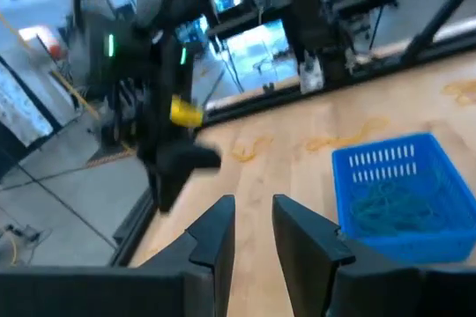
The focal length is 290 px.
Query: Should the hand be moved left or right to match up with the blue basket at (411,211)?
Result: right
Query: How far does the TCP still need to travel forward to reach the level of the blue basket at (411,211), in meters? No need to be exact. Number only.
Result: 0.18
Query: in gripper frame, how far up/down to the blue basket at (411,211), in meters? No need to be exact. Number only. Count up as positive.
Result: -0.10
